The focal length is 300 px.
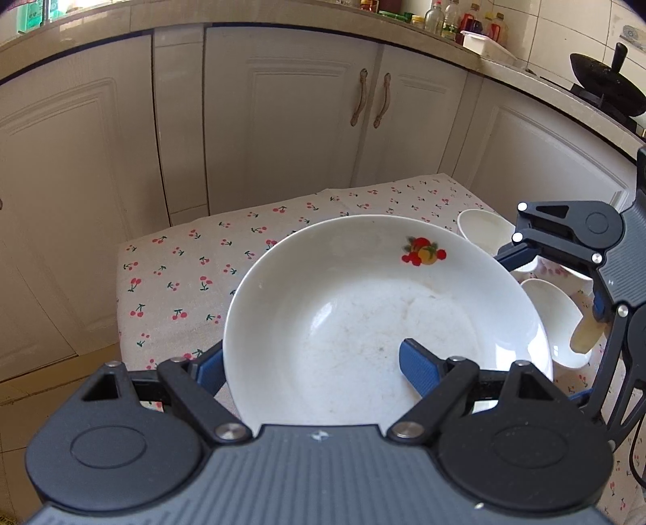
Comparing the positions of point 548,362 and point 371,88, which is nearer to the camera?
point 548,362

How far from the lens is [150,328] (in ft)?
0.746

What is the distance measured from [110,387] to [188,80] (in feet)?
1.623

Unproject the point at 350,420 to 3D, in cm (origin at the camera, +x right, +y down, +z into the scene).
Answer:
(1.5, 7.2, 13.2)

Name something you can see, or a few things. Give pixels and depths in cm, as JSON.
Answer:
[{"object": "white deep plate", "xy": [363, 315], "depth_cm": 17.5}, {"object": "cherry-print tablecloth", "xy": [182, 275], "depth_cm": 27.2}]

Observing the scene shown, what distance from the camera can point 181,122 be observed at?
435 mm

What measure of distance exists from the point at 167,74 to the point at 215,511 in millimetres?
535

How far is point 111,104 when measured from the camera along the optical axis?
13.30 inches

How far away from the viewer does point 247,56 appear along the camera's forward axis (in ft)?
1.352

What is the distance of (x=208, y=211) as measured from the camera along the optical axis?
23.21 inches

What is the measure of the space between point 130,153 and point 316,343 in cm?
47.8

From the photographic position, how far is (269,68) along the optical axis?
1.470 ft

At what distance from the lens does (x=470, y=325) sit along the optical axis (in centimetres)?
17.3

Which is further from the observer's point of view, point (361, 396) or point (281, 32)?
point (281, 32)

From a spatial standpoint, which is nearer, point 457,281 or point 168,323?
point 457,281

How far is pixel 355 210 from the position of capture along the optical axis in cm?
39.1

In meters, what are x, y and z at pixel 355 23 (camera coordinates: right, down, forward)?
(0.065, -0.454, 0.411)

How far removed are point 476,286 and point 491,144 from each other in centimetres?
78.9
